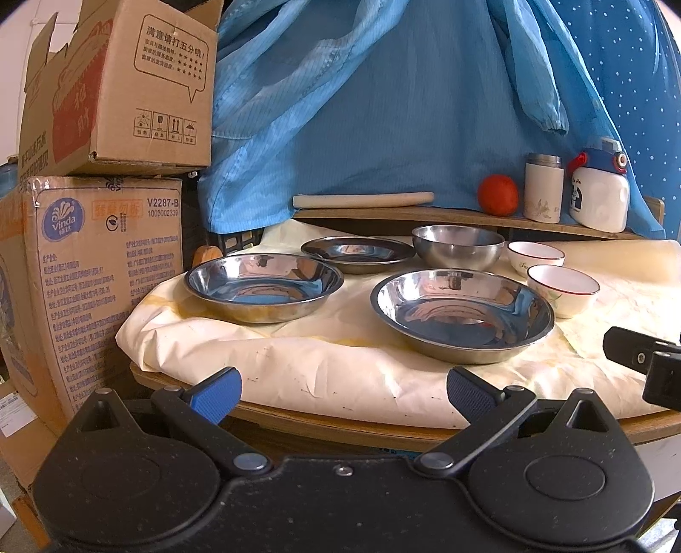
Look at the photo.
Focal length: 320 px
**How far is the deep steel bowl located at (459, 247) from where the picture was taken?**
Around 360 mm.

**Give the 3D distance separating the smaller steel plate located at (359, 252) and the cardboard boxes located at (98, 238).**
Around 347 mm.

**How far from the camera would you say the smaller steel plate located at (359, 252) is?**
Around 468 mm.

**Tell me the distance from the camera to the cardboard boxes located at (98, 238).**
Around 234 mm.

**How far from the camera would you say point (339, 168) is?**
Around 514 mm.

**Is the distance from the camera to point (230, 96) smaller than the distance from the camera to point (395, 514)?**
No.

